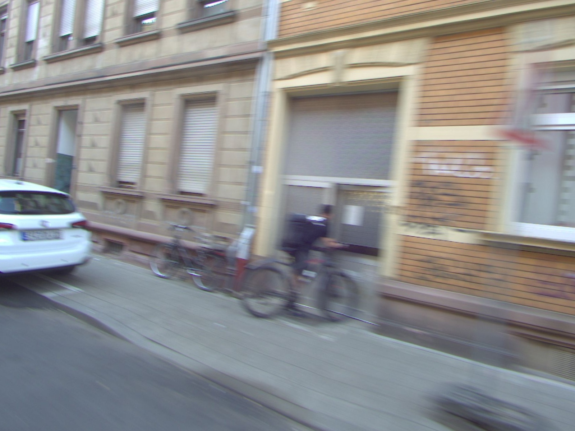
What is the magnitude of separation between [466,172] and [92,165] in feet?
27.3

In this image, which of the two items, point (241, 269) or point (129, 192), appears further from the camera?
point (129, 192)

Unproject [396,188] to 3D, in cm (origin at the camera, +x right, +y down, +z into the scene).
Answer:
(152, -36, 498)

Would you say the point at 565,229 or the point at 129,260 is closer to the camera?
the point at 565,229

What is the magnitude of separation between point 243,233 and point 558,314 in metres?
4.43

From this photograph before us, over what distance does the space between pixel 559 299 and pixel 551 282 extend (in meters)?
0.19

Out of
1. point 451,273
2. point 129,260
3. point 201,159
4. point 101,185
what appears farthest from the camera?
point 101,185

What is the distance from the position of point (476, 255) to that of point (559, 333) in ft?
3.75

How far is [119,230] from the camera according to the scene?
308 inches

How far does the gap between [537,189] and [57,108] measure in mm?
11214

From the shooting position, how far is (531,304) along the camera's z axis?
4105 millimetres

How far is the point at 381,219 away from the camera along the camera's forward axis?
17.5 ft

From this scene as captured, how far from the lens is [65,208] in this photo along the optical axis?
5.28 meters

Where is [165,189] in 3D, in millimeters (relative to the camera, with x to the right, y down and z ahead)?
(-2540, -525, 7364)

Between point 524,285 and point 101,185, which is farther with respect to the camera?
point 101,185

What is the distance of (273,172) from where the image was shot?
6.10 metres

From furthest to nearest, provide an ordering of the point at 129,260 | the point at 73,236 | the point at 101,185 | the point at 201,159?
1. the point at 101,185
2. the point at 129,260
3. the point at 201,159
4. the point at 73,236

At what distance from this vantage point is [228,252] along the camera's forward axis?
6.21 meters

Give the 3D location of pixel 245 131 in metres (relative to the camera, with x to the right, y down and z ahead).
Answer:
(-0.76, -1.44, 6.42)

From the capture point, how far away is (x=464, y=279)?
4.49 m

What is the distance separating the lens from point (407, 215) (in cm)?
490

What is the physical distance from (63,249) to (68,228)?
306mm

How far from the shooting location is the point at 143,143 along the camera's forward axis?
7800 millimetres
